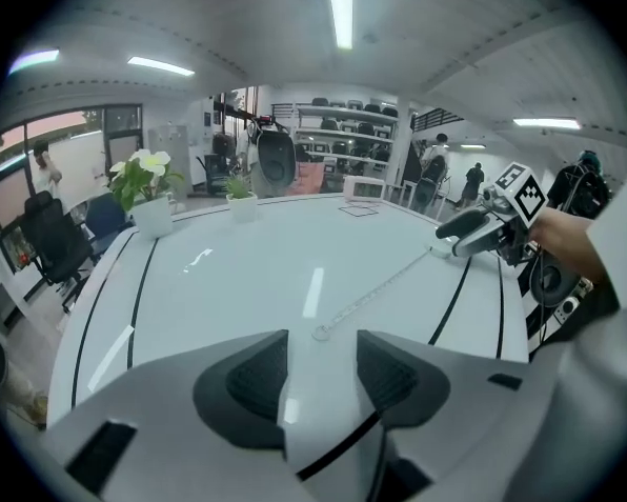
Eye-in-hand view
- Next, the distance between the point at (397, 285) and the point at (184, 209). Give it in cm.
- about 198 centimeters
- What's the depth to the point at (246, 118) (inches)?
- about 220 inches
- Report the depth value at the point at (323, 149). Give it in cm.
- about 281 centimeters
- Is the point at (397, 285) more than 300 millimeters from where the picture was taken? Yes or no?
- no
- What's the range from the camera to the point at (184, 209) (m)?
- about 1.42 meters
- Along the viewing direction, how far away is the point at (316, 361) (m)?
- about 0.10 meters
